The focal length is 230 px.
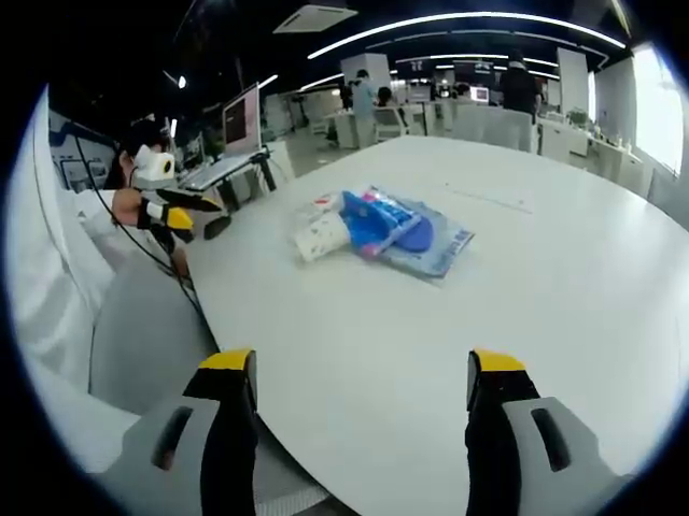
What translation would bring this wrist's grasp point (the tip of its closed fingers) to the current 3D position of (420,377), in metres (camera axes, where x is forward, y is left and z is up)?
(0.074, -0.054, -0.076)

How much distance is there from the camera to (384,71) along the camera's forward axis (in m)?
3.98

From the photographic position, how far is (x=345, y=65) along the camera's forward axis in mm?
3968

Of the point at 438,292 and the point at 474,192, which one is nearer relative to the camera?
the point at 438,292

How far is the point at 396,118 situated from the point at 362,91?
115.6 centimetres

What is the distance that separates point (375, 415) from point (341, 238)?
0.27 meters

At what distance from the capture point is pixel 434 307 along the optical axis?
269mm

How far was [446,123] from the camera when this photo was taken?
12.519ft

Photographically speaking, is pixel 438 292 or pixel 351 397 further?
pixel 438 292

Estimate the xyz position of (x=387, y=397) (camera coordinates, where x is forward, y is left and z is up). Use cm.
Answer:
(19.1, -3.0, -14.6)

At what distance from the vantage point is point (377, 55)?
3779 millimetres

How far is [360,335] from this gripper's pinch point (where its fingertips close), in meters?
0.14

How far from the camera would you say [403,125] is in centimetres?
249.3

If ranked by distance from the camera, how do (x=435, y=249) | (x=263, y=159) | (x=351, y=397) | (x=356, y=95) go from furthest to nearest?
(x=356, y=95), (x=263, y=159), (x=435, y=249), (x=351, y=397)

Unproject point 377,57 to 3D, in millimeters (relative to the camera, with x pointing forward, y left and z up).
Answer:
(3800, -475, 4419)

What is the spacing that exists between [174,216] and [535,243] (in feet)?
1.97

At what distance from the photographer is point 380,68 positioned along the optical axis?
393.1cm

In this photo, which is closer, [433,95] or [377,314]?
[377,314]

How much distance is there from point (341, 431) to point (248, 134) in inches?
33.02

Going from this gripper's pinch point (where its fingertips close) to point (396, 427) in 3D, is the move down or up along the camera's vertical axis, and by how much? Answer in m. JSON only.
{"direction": "down", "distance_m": 0.111}

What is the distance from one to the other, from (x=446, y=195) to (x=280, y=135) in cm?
536.4

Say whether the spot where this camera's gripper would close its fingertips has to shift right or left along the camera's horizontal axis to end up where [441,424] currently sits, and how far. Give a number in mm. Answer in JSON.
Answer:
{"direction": "right", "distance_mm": 68}

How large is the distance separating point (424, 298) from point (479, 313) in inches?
2.99

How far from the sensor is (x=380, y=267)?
34.7cm

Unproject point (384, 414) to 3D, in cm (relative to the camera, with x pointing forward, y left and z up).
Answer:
(17.7, -2.7, -15.8)

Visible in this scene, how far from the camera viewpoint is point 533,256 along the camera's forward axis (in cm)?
29.4

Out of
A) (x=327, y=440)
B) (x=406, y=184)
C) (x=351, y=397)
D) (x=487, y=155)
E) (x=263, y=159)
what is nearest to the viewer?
(x=327, y=440)
